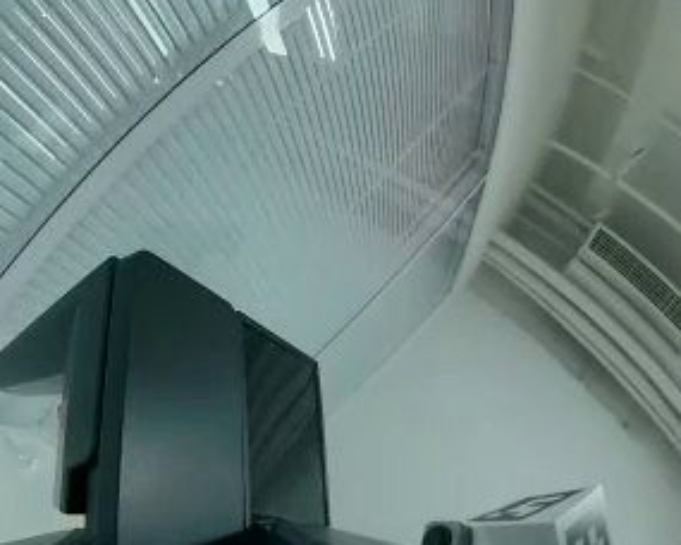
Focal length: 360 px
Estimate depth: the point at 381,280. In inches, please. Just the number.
58.1
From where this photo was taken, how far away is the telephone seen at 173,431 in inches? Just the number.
3.3
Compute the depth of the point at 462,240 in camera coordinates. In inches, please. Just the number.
84.1
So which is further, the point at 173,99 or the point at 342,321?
point at 342,321
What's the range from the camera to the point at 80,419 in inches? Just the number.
2.8
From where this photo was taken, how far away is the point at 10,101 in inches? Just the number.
10.6
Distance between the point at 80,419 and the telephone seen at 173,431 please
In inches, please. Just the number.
1.1
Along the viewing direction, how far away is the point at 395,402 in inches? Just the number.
93.0
